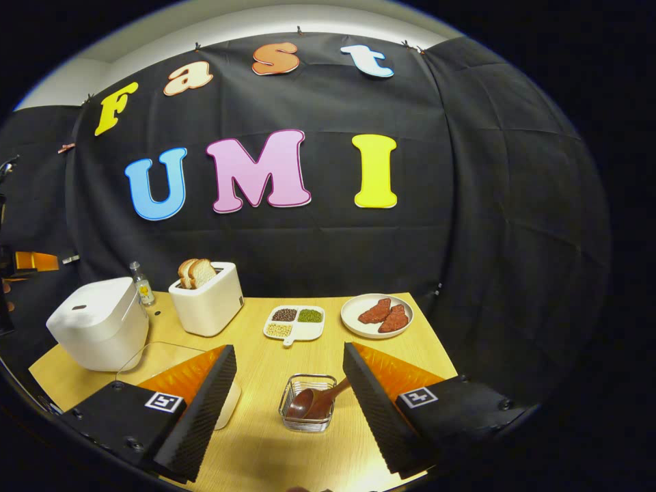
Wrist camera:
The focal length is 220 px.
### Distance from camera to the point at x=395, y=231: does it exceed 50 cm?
Yes.

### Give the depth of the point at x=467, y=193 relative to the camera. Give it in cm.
73.0 cm.

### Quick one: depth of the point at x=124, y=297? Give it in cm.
33.6 cm.

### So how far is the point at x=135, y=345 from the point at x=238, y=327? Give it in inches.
11.7 in.

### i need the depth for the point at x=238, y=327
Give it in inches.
20.8 in.

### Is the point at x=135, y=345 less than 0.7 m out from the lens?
Yes.

